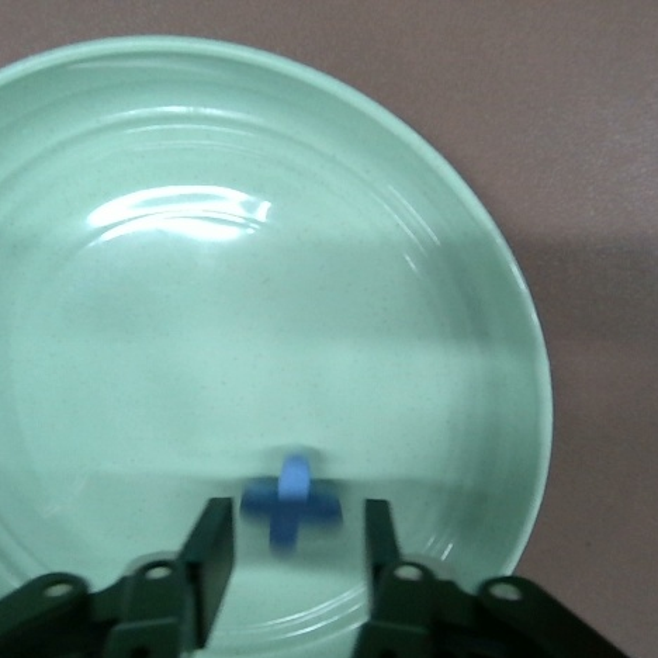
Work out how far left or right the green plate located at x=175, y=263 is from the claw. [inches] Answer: left by 1.4 in
